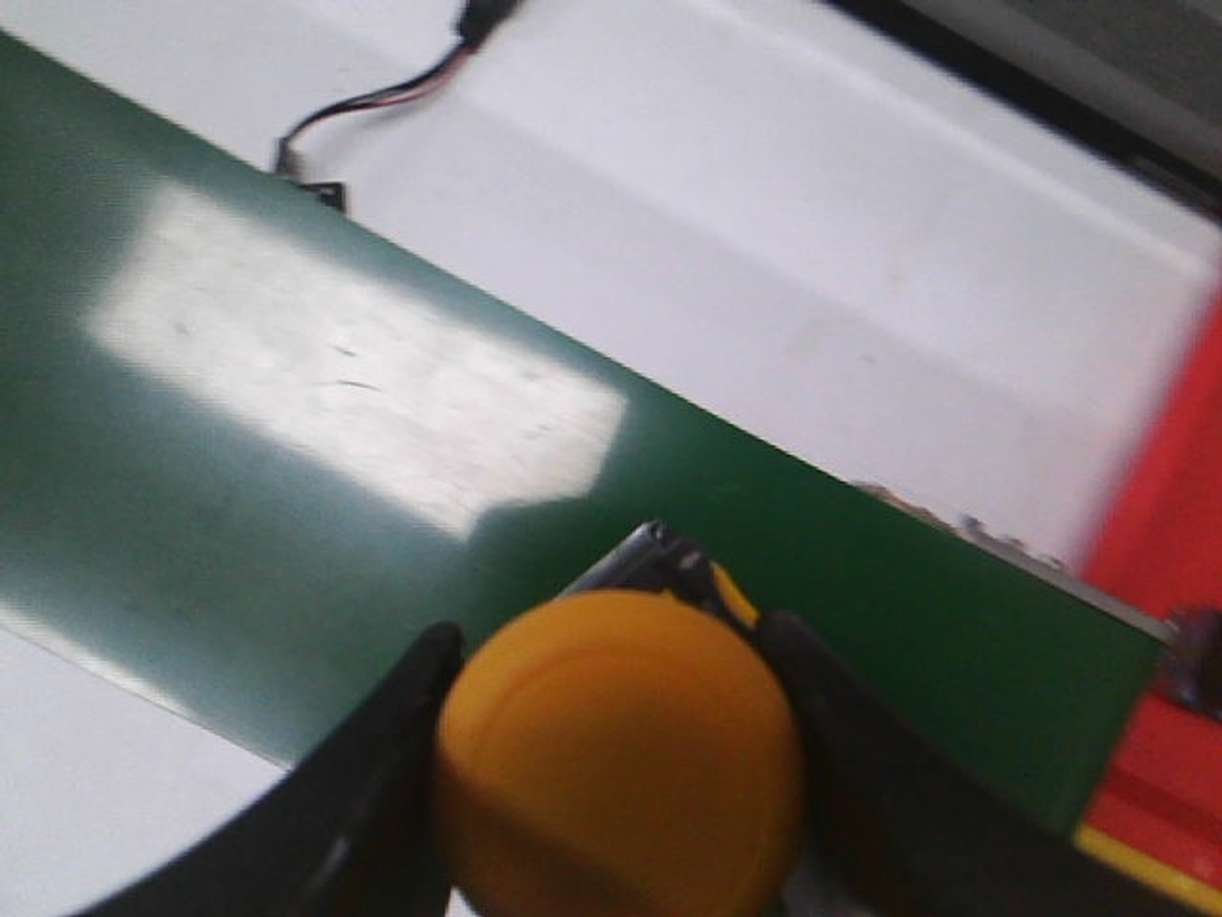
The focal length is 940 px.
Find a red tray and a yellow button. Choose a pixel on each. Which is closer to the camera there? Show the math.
Red tray: at (1169, 572), depth ≈ 35.6 cm
Yellow button: at (617, 757), depth ≈ 8.3 cm
Depths: 8.3 < 35.6
Answer: yellow button
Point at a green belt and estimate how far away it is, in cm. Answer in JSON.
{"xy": [382, 499], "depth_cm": 27.2}
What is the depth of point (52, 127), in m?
0.279
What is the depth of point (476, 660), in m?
0.095
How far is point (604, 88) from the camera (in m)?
0.362
